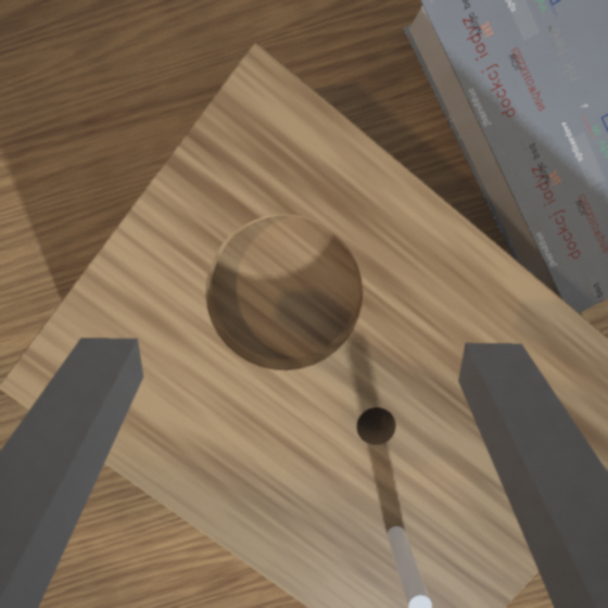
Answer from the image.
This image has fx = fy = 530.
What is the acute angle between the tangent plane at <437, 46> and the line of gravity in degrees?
5 deg
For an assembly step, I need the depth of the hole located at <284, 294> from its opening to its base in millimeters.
16mm
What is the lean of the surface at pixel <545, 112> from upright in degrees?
90 deg
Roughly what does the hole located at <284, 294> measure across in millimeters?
53mm
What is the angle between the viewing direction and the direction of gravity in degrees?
8 deg
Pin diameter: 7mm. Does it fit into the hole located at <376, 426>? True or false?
True
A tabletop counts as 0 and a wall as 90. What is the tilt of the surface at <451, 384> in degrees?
0 deg
